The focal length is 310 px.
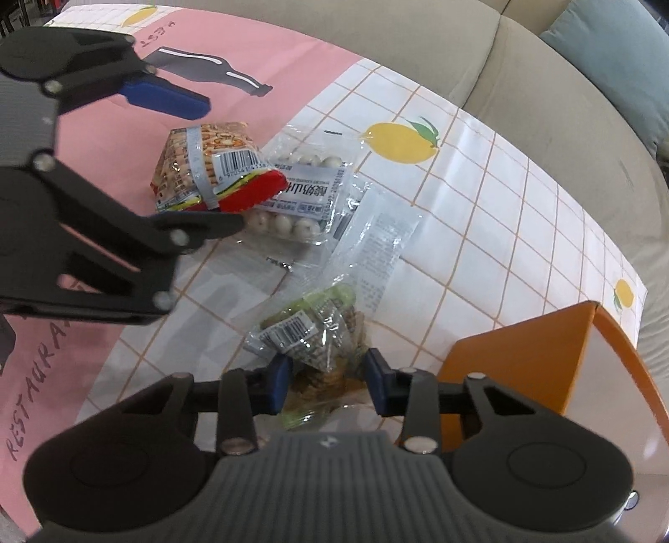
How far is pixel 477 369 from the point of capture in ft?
0.501

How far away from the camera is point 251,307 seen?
0.615ft

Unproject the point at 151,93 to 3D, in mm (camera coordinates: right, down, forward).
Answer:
(-90, -94, 117)

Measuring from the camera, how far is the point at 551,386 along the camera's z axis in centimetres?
9.2

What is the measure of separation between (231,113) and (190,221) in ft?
0.535

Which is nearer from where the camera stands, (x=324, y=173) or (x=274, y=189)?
(x=274, y=189)

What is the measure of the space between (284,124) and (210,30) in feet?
0.692

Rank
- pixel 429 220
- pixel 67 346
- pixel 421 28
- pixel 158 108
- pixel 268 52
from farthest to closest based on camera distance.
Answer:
1. pixel 421 28
2. pixel 268 52
3. pixel 429 220
4. pixel 67 346
5. pixel 158 108

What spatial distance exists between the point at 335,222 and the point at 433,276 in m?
0.081

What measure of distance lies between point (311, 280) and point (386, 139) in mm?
146

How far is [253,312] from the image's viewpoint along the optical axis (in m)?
0.187

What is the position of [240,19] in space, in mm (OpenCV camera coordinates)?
(-117, -339, 285)

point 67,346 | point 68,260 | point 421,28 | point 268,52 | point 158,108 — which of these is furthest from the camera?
point 421,28

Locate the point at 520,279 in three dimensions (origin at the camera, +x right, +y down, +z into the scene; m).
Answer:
(0.163, -0.001, 0.233)

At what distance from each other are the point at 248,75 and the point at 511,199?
0.925 feet

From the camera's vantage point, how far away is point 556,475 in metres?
0.040

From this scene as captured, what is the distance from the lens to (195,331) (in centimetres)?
17.7

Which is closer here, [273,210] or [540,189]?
[273,210]

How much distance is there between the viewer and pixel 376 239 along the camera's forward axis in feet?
0.706

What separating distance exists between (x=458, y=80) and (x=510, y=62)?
0.173 m

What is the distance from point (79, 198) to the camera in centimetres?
7.7

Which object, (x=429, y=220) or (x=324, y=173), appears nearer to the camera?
(x=324, y=173)

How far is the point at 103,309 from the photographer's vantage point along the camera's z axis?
0.253 ft
